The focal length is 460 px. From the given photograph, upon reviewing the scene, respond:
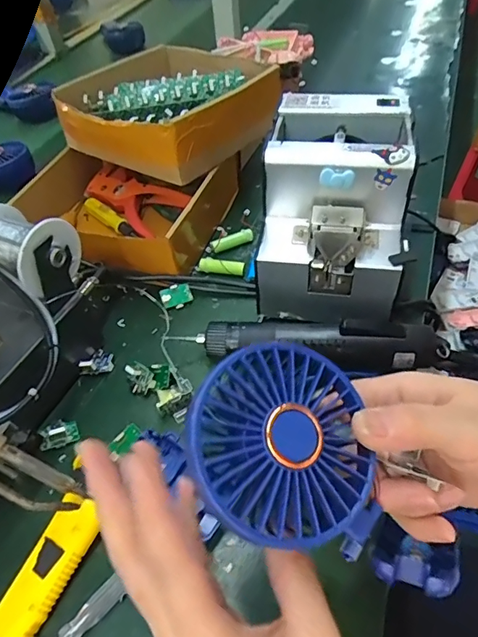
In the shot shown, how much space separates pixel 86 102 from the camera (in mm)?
555

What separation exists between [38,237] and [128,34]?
867mm

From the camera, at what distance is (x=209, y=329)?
1.371ft

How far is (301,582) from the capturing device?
0.702 feet

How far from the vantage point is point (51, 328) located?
1.220ft

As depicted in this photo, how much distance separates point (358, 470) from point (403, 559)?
3.06 inches

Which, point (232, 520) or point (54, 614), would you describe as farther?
point (54, 614)

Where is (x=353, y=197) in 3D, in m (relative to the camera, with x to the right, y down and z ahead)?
(0.102, -0.107, 0.411)

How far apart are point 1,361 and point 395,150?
13.86 inches

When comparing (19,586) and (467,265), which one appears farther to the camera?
(467,265)

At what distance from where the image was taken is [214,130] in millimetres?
498

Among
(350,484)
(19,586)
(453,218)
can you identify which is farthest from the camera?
(453,218)

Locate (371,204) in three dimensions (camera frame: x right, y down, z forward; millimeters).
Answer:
(118, -101, 409)

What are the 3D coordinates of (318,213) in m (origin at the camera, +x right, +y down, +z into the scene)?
(0.070, -0.093, 0.406)

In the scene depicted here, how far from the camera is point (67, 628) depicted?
28.5 centimetres

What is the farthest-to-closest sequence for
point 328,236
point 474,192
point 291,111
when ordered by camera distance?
point 474,192, point 291,111, point 328,236

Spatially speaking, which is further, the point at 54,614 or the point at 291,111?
the point at 291,111

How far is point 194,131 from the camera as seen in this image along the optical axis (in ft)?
1.570

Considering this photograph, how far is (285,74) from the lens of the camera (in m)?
0.703

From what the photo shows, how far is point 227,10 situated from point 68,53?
0.448 meters

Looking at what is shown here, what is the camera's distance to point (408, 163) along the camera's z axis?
371 mm

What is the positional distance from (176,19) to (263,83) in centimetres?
103.8

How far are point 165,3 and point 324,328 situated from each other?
1.308 metres
